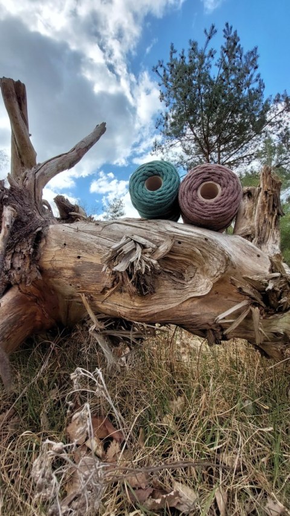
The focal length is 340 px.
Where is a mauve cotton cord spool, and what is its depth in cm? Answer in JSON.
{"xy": [209, 196], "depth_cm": 81.4}
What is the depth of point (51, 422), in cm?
77.1
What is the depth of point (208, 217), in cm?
78.4
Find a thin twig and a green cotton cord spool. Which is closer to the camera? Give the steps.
Thin twig: pixel (162, 467), depth ≈ 52.1 cm
Green cotton cord spool: pixel (156, 191), depth ≈ 80.8 cm
Compare the depths: 52.1 < 80.8
Closer: thin twig
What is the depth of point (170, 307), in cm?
73.1
